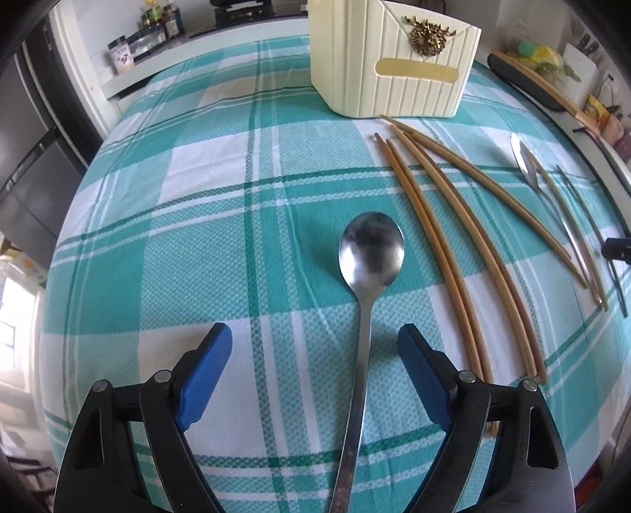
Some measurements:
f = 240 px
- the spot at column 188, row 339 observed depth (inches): 5
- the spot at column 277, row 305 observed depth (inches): 5
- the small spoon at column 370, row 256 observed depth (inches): 5
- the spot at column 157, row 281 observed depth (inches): 5
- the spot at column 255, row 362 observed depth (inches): 5
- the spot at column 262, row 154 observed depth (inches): 7
